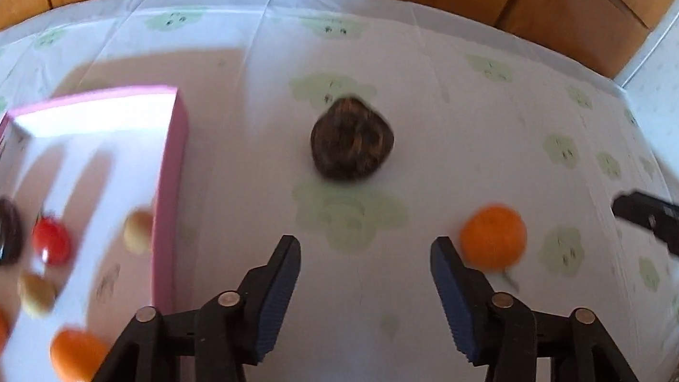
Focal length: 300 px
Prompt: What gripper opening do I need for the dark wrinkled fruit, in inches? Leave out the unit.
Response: 1.8

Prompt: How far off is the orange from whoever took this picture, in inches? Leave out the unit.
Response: 5.9

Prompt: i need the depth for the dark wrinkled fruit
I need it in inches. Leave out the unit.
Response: 6.6

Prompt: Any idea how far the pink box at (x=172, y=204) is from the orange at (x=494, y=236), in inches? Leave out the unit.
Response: 7.0

